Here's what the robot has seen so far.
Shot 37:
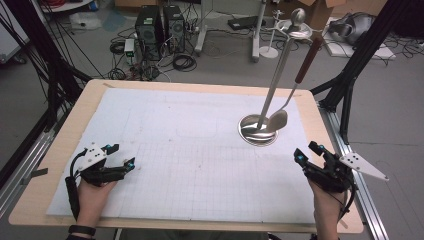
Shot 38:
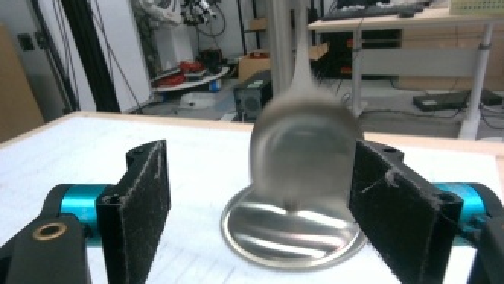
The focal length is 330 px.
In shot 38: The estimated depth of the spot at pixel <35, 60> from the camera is two hundred four centimetres.
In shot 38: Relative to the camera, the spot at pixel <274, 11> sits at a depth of twenty-four centimetres.
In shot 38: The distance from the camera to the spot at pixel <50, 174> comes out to forty-nine centimetres.
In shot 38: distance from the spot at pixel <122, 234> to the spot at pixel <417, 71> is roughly one hundred ninety-five centimetres
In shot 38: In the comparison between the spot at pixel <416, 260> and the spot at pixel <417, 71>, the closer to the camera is the spot at pixel <416, 260>.
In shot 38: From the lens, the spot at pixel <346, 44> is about two hundred fifty-eight centimetres away.
